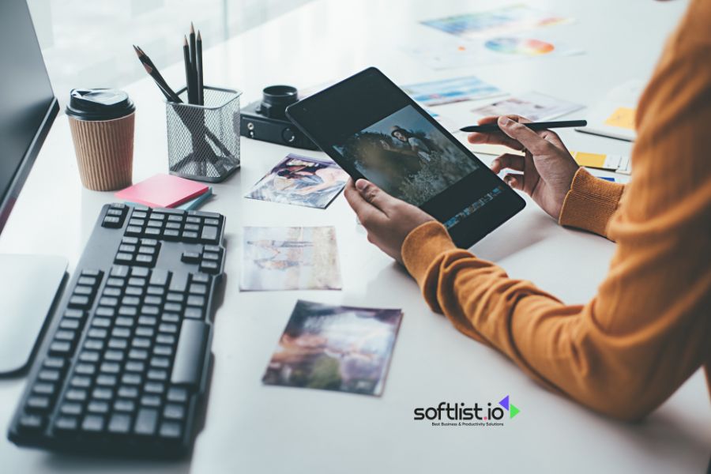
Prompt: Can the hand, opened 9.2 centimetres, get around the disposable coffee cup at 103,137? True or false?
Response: True

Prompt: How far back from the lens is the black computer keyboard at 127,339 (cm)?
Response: In this image, the depth of the black computer keyboard at 127,339 is roughly 94.6 centimetres.

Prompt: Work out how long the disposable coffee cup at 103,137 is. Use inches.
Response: The length of the disposable coffee cup at 103,137 is about 4.7 inches.

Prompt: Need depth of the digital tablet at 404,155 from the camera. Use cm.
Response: Relative to the camera, the digital tablet at 404,155 sits at a depth of 116.9 centimetres.

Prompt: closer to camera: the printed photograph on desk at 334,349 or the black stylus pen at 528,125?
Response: Measured from the camera, the closer of the printed photograph on desk at 334,349 and the black stylus pen at 528,125 is the printed photograph on desk.

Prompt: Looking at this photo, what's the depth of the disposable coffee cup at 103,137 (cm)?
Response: The distance from the camera to the disposable coffee cup at 103,137 is 119.4 centimetres.

